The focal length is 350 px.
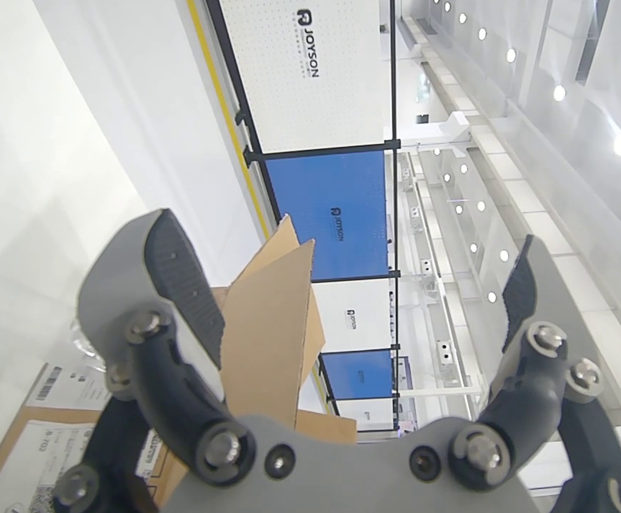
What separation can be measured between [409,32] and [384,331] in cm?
892.3

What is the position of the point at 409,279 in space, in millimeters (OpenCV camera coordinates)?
(2138, 511, 7318)

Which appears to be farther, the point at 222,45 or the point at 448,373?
the point at 448,373

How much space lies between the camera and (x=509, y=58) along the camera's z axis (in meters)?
7.128

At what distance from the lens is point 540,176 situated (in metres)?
6.852

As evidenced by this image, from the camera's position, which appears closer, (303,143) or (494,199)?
(303,143)

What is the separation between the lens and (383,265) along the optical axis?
3.385 meters

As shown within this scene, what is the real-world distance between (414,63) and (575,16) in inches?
160.66

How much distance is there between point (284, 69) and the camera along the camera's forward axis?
215.5cm

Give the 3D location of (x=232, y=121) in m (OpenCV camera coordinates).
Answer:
(-0.549, -0.939, 2.378)

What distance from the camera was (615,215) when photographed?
522.9 cm

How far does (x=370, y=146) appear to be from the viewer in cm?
247.6

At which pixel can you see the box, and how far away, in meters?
[47, 452], 0.298 meters

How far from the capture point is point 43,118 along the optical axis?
343 mm

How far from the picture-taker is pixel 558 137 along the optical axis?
20.351 feet

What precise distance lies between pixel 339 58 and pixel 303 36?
10.13 inches

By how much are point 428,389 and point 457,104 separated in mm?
6884

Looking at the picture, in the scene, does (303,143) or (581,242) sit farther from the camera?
(581,242)
